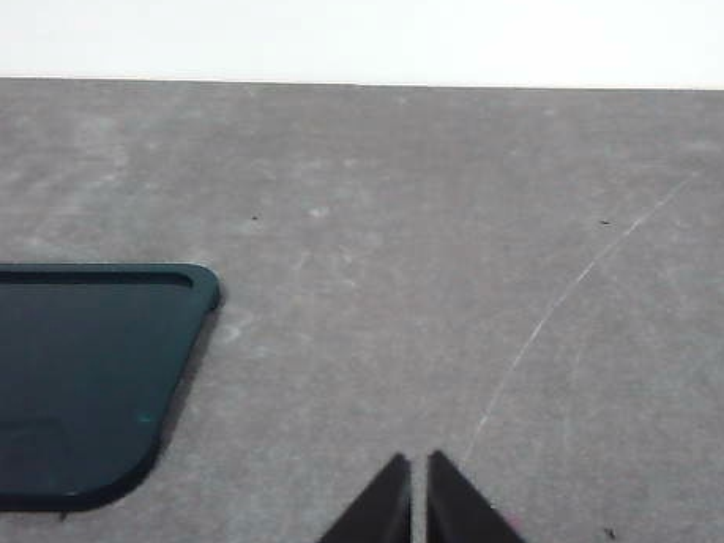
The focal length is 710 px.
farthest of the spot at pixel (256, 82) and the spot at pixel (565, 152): the spot at pixel (256, 82)
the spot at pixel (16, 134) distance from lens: 58.1cm
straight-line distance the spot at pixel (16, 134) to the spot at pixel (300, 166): 23.0cm
